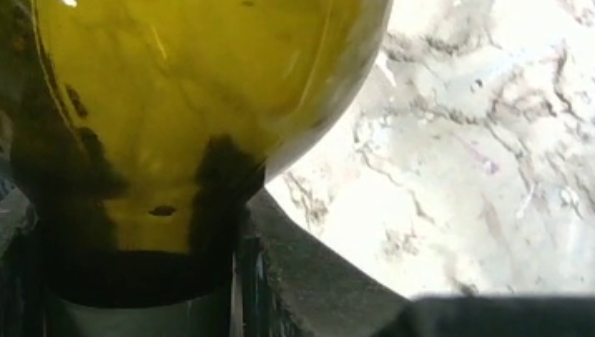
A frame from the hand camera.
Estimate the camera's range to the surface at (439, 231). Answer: Around 346 millimetres.
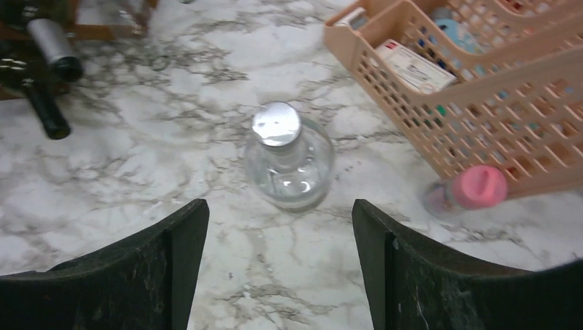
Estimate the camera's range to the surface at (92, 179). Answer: Around 461 millimetres.
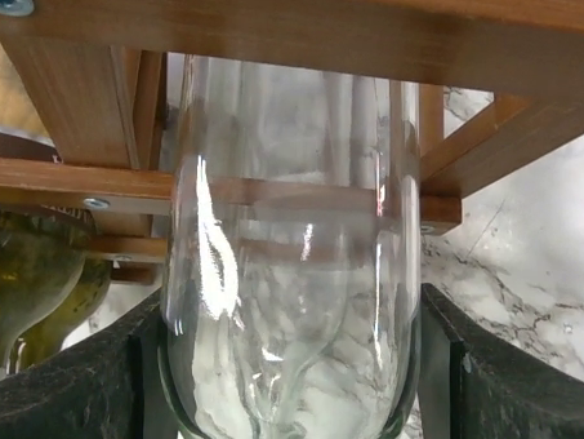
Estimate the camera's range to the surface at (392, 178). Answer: Around 117 millimetres.
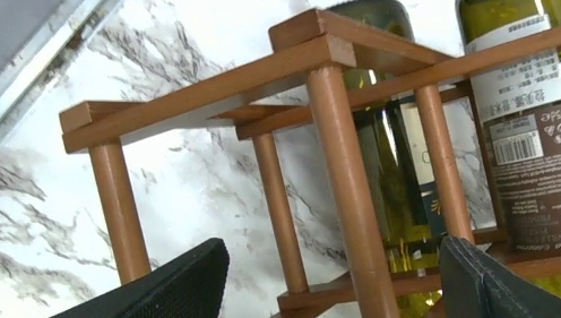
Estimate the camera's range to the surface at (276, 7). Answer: Around 401 millimetres.
